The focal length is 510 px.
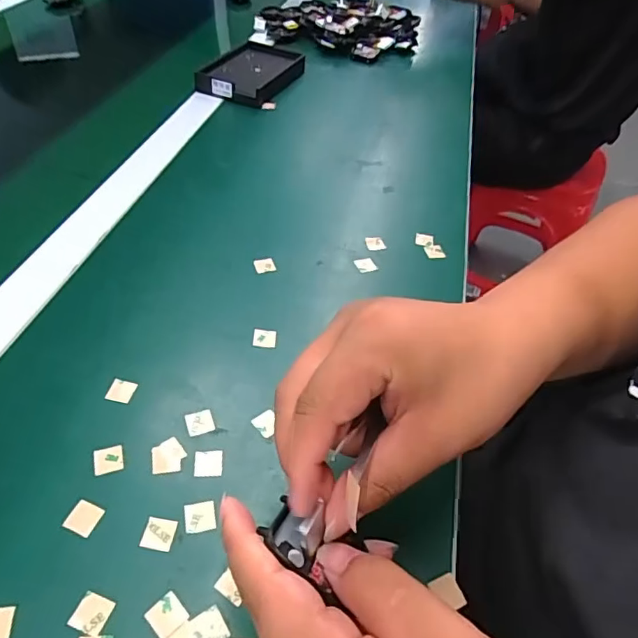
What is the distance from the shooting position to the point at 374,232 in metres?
0.460

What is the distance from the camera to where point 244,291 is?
1.282 feet

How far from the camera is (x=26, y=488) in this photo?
27.3 centimetres

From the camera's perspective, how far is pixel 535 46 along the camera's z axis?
0.951m

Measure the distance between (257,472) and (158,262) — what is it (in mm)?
200

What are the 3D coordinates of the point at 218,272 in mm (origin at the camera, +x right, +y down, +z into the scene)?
(-81, -37, 404)

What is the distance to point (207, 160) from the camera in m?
0.512

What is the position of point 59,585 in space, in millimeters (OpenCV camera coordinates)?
(-125, 128, 243)

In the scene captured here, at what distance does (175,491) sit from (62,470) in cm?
6.6

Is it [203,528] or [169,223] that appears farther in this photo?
[169,223]

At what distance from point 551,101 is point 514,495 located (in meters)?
0.928

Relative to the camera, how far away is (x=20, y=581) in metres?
0.242

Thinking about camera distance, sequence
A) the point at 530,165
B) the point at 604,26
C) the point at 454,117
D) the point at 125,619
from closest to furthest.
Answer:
the point at 125,619, the point at 454,117, the point at 604,26, the point at 530,165

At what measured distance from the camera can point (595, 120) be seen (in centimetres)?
101.0

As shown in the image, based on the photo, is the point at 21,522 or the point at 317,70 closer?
the point at 21,522

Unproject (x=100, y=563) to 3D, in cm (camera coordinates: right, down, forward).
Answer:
(-10.9, 12.1, 25.1)

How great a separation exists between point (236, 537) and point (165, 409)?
13.0 cm

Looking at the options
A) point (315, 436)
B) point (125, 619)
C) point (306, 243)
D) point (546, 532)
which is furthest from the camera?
point (306, 243)

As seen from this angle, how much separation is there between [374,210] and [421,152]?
0.136m

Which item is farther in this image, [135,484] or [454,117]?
[454,117]

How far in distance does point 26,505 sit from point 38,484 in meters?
0.012

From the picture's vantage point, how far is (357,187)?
510 mm

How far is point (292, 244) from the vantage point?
0.433 m
